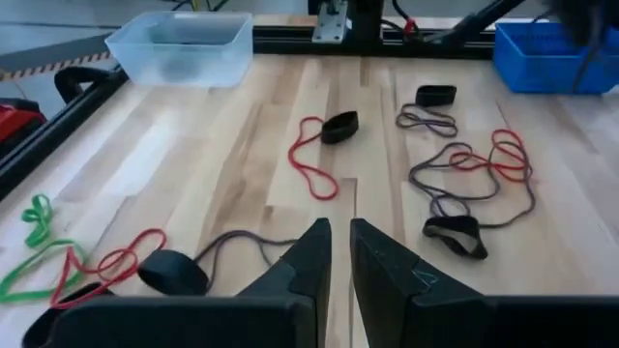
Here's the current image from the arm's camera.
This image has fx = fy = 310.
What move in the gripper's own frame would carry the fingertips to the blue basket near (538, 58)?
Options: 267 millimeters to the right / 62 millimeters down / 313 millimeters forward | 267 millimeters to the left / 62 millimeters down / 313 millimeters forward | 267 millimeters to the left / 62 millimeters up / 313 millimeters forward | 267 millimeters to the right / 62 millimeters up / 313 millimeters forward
267 millimeters to the right / 62 millimeters up / 313 millimeters forward
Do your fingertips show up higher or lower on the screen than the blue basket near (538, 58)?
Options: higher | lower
lower
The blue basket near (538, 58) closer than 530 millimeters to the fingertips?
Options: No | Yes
Yes
